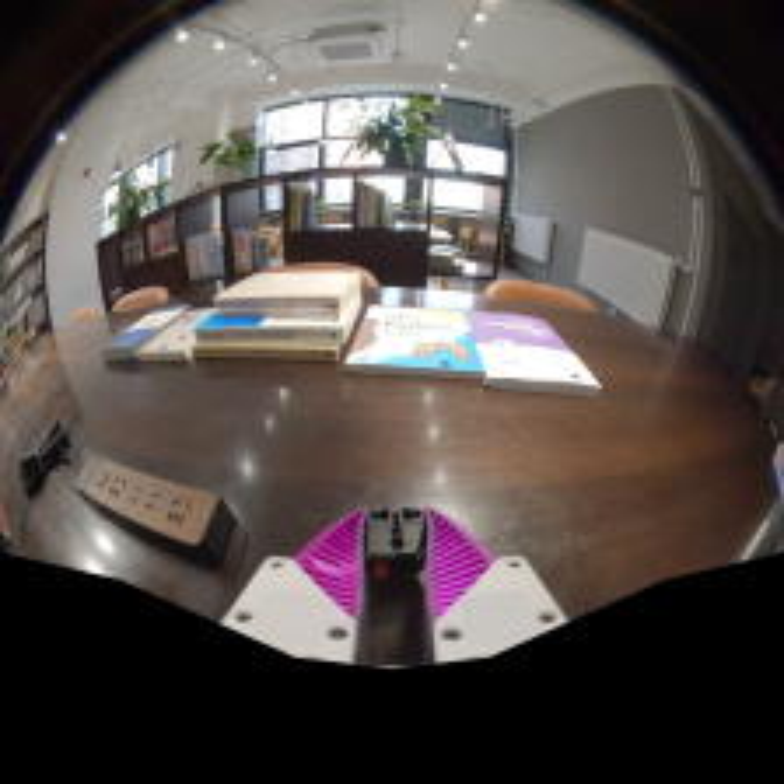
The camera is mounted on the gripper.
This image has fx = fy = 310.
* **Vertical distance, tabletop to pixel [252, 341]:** 2.7 centimeters
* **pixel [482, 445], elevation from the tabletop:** 0.0 centimeters
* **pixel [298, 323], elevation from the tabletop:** 5.3 centimeters
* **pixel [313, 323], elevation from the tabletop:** 5.3 centimeters
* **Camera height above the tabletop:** 22.8 centimeters
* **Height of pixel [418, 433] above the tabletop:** 0.0 centimeters
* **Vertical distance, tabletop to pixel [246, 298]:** 8.6 centimeters
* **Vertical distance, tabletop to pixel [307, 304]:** 7.6 centimeters
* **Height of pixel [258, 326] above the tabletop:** 5.1 centimeters
